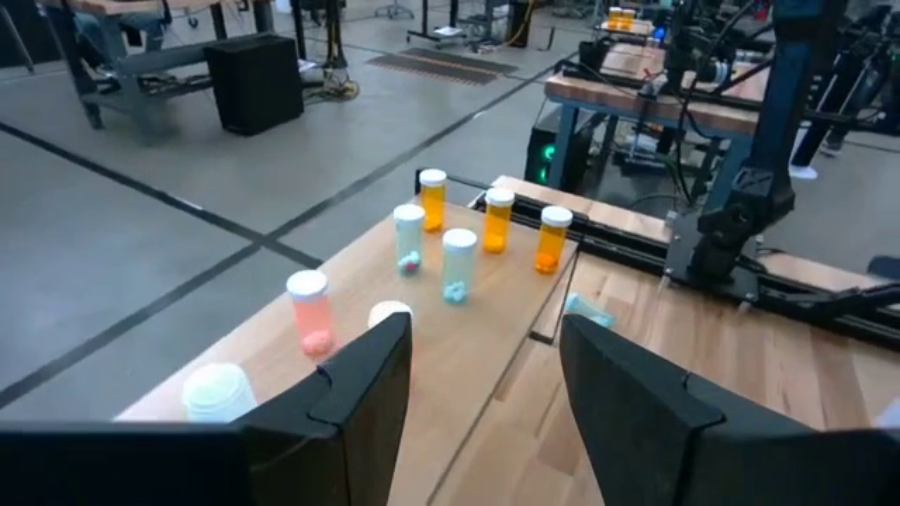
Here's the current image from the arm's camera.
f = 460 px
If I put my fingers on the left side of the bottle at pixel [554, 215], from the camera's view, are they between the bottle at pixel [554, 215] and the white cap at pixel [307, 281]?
yes
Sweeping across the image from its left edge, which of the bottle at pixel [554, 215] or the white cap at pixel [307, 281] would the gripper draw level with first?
the white cap
